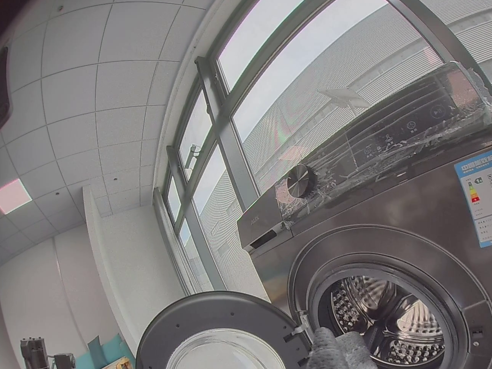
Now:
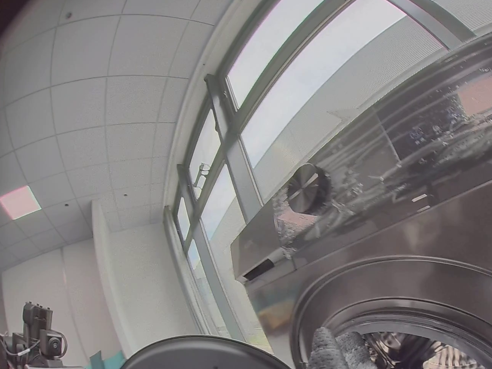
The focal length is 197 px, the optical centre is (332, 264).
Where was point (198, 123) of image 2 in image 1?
[189, 105]
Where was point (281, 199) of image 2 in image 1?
[283, 188]
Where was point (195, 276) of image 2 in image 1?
[187, 256]
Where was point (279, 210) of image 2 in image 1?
[281, 196]
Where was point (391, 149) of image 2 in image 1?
[353, 159]
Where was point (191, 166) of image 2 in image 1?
[181, 148]
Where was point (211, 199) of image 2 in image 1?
[203, 179]
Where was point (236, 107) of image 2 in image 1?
[228, 90]
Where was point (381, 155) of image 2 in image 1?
[348, 162]
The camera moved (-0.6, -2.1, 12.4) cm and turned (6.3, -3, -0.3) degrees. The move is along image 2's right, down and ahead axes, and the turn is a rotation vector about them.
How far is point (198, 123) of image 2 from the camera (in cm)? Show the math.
Match in image 1: (189, 105)
Lens distortion: too large to triangulate
Depth ≈ 176.9 cm
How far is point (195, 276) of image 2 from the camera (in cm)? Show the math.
Match in image 1: (187, 256)
Lens distortion: too large to triangulate
Depth ≈ 309.7 cm
